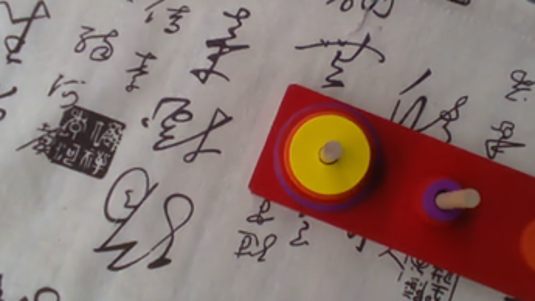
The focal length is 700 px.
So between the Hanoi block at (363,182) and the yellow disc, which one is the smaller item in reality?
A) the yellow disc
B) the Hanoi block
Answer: A
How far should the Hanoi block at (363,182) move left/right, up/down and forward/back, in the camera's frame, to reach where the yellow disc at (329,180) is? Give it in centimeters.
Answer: 1.6 cm left; 0.1 cm up; 0.5 cm back
